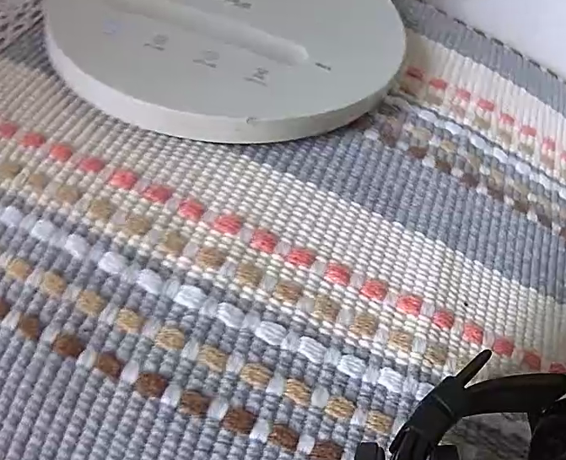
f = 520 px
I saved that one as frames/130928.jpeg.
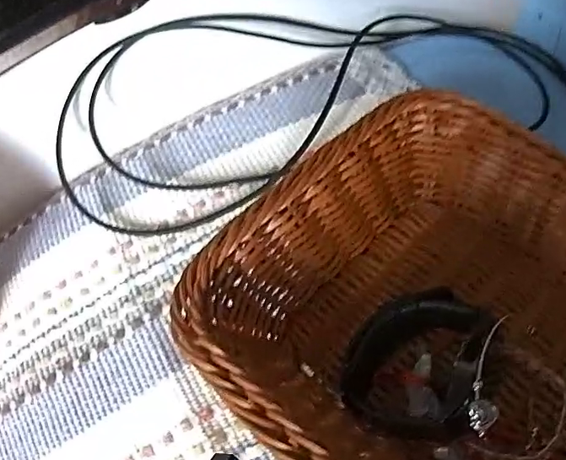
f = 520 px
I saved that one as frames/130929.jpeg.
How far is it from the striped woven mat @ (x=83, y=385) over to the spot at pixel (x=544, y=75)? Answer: ~393 mm
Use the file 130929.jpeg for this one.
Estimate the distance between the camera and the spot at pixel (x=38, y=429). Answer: ~263 mm
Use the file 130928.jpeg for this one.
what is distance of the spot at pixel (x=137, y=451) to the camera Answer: ~120 mm
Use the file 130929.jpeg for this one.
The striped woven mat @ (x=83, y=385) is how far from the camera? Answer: ~272 mm
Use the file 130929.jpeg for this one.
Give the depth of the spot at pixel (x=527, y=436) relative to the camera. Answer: ~195 mm
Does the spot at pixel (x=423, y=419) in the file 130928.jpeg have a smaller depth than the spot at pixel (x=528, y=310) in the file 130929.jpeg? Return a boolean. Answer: true
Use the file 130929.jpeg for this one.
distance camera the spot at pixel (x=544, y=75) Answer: ~369 mm
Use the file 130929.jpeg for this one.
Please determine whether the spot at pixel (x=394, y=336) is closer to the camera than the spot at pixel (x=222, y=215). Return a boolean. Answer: true
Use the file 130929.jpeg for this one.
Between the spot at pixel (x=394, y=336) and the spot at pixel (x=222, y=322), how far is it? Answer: ~76 mm
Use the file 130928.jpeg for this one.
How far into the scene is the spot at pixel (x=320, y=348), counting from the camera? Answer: ~146 mm
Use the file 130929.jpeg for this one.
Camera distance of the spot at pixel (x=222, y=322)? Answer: ~225 mm
